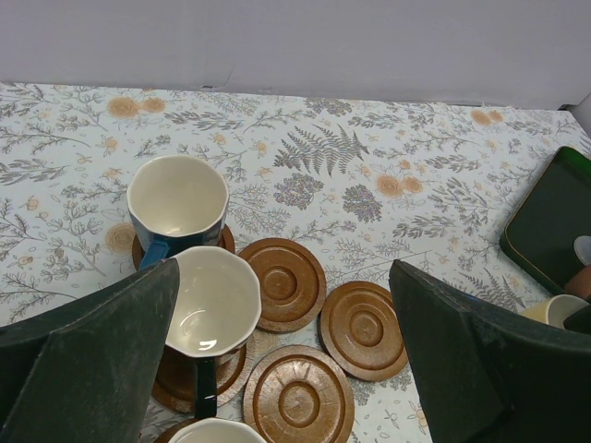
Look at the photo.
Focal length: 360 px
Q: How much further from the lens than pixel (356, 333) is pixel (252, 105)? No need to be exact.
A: Just about 15 centimeters.
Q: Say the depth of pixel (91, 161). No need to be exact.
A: Roughly 44 centimeters from the viewpoint.
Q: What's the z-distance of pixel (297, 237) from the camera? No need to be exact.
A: The depth is 45 centimeters.
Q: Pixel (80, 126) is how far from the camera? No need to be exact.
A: Around 46 centimeters.
